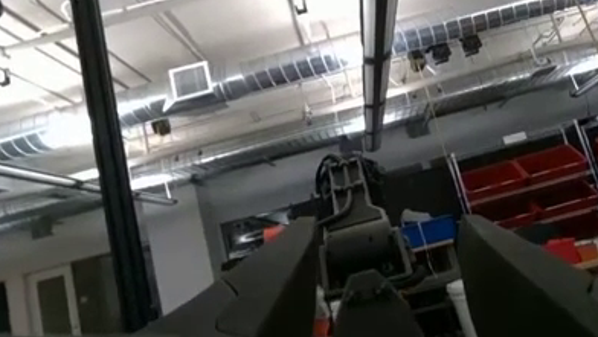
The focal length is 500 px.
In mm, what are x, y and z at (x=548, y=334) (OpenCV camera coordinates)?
(35, 23, 68)

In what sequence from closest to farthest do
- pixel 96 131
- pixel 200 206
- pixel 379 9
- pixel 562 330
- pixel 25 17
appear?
pixel 562 330 < pixel 96 131 < pixel 379 9 < pixel 25 17 < pixel 200 206

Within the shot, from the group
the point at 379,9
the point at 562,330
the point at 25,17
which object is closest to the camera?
the point at 562,330

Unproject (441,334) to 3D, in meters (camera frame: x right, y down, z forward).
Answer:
(1.163, 1.349, 3.975)

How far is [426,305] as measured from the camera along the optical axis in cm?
401.3

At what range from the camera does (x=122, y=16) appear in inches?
116.92

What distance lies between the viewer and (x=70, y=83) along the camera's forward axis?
3.581 meters

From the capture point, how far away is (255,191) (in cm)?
494.9

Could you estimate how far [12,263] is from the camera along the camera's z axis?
15.904ft

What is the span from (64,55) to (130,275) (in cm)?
295.1

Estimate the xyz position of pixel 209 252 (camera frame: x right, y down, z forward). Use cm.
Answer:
(-83.8, 79.5, 482.5)

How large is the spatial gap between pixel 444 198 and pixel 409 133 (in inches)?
29.44

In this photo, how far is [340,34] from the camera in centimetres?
377.7

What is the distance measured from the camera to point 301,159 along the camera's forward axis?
196.60 inches

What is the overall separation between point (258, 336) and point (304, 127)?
4.637m

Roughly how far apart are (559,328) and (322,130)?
4632 millimetres

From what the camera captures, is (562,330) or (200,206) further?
(200,206)

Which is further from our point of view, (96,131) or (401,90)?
(401,90)

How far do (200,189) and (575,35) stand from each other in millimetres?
3854

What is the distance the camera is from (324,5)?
11.290 feet

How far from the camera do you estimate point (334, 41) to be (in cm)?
360.9

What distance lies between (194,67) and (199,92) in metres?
0.195

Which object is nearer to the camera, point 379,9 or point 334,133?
point 379,9
